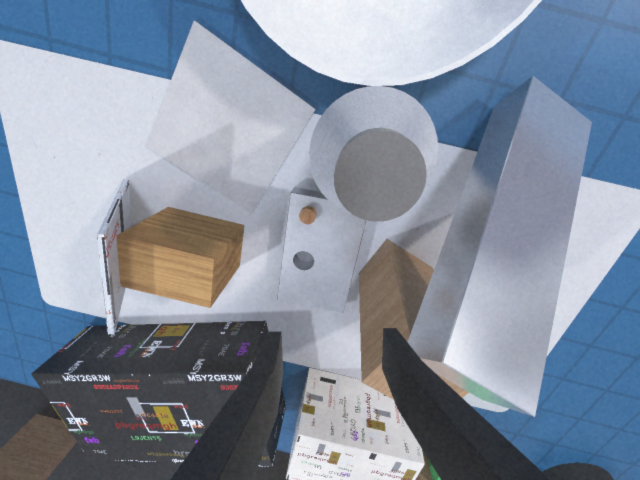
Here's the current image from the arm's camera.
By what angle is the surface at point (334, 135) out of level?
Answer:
61 degrees
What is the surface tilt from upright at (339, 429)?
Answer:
0 degrees
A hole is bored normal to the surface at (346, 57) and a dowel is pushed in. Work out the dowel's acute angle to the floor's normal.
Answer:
53 degrees
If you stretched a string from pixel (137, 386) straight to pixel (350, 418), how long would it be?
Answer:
203mm
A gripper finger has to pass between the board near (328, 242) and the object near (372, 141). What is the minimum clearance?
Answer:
22mm
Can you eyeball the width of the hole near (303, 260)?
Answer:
19mm
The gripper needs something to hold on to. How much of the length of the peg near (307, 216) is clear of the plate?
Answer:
7mm
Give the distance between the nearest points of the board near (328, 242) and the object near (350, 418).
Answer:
96mm
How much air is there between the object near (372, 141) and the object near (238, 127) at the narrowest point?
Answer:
13mm
